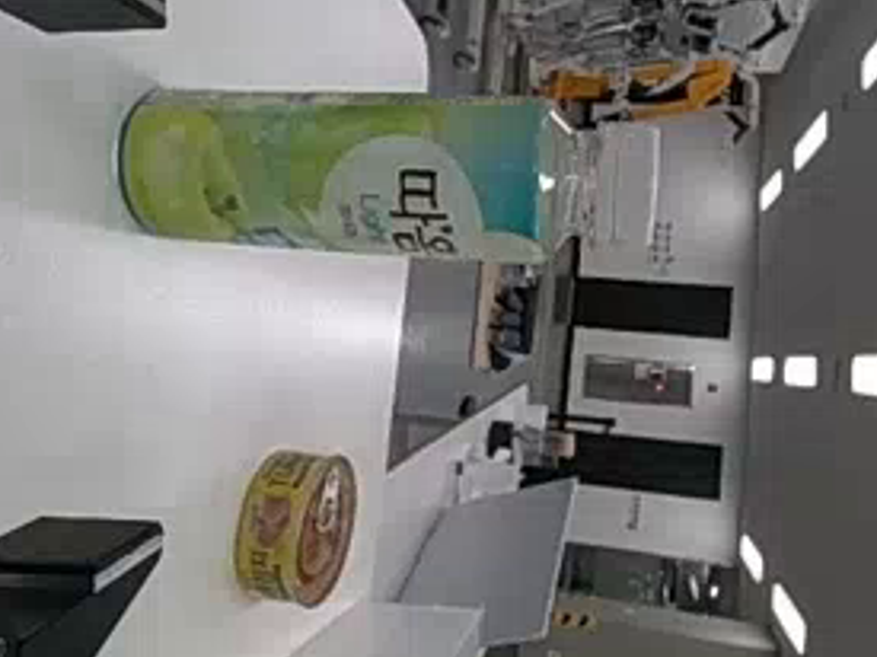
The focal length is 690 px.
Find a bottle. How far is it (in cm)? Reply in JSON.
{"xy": [326, 173], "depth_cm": 21.9}
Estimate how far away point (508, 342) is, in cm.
502.1
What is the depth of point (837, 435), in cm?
582.9
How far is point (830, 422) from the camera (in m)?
6.068
